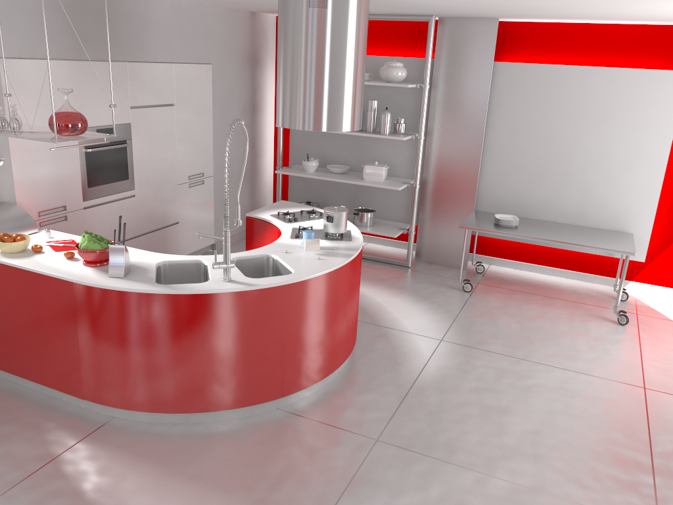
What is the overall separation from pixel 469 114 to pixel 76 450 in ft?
15.3

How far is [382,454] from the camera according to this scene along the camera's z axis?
11.0 feet

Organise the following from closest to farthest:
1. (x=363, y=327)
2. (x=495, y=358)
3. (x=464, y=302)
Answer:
(x=495, y=358) → (x=363, y=327) → (x=464, y=302)

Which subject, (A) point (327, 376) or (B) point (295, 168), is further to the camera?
(B) point (295, 168)

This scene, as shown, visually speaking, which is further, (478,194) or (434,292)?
(478,194)

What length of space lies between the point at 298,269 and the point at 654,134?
3.85m

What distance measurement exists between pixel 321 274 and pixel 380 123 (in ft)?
9.20

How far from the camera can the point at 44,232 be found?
4.09 meters

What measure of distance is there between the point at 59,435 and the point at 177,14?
3.87 m

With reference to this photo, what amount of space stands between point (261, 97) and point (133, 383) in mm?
4460

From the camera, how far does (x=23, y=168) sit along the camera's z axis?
4.24 meters

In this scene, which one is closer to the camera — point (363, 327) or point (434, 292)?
point (363, 327)

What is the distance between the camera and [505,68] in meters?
5.80

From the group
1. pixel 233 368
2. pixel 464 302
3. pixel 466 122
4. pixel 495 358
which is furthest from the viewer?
pixel 466 122

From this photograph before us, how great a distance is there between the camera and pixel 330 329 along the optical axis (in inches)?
151

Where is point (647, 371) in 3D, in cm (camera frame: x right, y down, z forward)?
(237, 91, 444)

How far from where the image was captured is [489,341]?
15.7 ft

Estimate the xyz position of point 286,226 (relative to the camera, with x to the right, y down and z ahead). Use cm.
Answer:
(-39, -20, 455)

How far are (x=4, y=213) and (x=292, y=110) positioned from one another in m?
2.08

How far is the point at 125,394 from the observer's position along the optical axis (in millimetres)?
3434

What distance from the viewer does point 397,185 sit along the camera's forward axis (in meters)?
6.12

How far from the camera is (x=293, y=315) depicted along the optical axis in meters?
3.54

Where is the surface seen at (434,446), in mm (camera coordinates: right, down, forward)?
(579, 1144, 3434)
